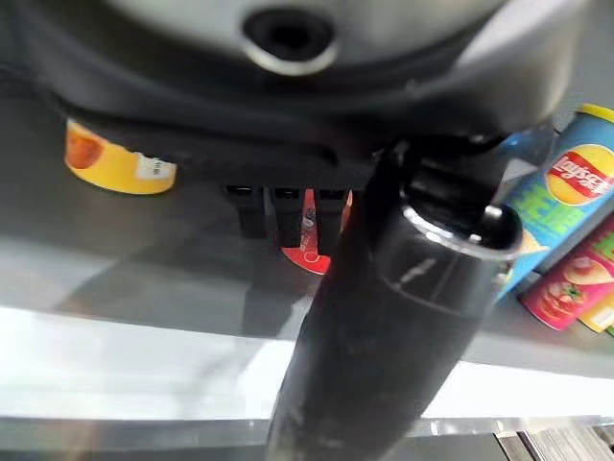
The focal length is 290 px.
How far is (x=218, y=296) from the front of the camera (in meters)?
0.169

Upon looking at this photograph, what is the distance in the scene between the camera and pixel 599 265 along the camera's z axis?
1.068 feet

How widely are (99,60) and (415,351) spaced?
0.253ft

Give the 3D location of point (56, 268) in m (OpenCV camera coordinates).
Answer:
(-0.129, 0.013, 0.141)

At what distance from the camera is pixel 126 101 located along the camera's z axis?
0.163ft

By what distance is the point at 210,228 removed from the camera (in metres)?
0.217

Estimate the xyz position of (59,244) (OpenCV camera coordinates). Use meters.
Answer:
(-0.137, 0.001, 0.152)

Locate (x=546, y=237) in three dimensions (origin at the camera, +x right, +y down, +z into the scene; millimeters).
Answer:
(199, -4, 254)

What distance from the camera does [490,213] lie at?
0.061 metres

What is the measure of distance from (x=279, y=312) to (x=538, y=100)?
16.0 cm

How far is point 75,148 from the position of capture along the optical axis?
0.607 ft

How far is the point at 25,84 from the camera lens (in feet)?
0.799

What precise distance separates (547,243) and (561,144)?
0.084 meters

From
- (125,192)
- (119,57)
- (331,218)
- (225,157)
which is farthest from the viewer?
(125,192)

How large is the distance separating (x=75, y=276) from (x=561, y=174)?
0.338 meters

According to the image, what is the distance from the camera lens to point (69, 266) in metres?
0.145

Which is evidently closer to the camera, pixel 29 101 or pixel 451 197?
pixel 451 197

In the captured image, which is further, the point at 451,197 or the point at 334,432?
the point at 334,432

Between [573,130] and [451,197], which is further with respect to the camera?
[573,130]

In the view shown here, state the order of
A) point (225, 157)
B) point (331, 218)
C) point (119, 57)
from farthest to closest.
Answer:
point (331, 218) → point (225, 157) → point (119, 57)

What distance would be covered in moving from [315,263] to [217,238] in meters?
0.074

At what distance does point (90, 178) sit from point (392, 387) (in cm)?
22.2

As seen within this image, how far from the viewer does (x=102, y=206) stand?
188 millimetres
